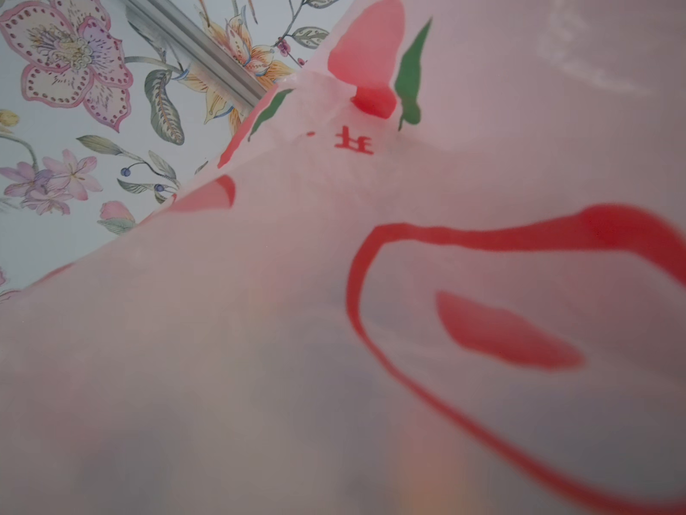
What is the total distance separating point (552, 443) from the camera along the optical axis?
0.10 metres

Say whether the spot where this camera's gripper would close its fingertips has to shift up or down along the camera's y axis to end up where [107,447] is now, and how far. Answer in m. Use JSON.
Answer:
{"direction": "down", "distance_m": 0.019}

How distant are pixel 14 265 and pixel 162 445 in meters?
0.44

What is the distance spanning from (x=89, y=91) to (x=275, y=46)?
26.5cm

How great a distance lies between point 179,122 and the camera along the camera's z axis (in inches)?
17.28

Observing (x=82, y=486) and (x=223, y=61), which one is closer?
(x=82, y=486)

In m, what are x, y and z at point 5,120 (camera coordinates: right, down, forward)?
(-0.412, -0.156, 0.310)

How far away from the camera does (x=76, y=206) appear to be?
0.37 meters

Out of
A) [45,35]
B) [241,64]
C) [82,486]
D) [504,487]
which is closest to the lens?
[82,486]

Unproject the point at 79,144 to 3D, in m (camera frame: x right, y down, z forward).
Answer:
(-0.362, -0.145, 0.359)

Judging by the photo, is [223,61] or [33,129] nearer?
[33,129]

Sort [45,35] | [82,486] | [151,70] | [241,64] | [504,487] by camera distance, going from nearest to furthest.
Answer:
[82,486], [504,487], [45,35], [151,70], [241,64]

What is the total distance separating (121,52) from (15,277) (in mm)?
320

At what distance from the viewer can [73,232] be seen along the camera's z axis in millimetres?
368

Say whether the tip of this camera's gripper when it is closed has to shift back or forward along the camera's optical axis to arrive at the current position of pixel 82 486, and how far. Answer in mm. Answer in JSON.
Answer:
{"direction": "back", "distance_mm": 39}

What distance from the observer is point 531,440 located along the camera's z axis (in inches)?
4.16

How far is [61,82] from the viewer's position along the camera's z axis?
339mm

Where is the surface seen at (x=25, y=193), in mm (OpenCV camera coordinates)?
(-405, -76, 330)

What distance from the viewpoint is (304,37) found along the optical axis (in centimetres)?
37.9

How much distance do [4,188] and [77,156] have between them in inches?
3.35

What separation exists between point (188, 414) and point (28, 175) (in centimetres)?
44.1

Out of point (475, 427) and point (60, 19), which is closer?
point (475, 427)

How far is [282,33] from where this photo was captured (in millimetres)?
383

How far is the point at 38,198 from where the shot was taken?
33.9cm

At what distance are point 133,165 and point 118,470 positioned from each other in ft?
1.53

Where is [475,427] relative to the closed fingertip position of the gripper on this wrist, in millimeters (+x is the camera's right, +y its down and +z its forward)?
(51, 4, 2)

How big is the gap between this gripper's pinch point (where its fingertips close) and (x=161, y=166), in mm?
473
